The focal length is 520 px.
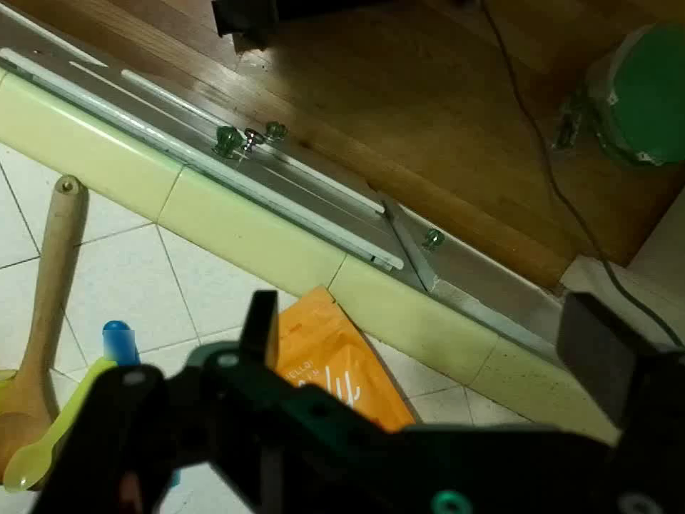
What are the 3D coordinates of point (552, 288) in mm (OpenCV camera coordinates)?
(568, 85, 1450)

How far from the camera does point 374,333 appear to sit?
0.462m

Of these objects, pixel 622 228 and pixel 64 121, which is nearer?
pixel 64 121

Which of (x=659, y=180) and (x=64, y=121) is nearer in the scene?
(x=64, y=121)

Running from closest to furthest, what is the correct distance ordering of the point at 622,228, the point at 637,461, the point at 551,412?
the point at 637,461 → the point at 551,412 → the point at 622,228

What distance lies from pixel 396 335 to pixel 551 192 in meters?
1.070

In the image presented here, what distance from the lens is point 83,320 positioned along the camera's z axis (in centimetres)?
45.9

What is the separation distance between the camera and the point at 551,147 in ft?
4.427

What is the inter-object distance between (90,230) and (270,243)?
15.4 centimetres

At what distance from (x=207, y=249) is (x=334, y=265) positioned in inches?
4.32

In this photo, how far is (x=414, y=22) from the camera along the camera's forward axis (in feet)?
4.165

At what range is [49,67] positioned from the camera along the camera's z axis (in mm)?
457

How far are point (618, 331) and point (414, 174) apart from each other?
4.118 ft

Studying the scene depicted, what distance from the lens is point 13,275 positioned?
448 millimetres

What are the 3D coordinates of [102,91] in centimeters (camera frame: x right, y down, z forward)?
(-22.5, -15.5, 48.0)

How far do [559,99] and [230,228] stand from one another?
3.765 ft

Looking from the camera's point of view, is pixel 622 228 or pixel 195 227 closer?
pixel 195 227

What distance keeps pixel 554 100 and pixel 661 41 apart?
0.268 meters

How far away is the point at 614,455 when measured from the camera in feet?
0.268

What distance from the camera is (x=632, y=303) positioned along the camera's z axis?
1.236 m

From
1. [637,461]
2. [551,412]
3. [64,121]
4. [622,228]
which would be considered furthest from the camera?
[622,228]

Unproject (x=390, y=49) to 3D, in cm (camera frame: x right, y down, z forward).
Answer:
(11.6, -50.4, 128.3)

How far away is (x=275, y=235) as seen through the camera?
17.21 inches
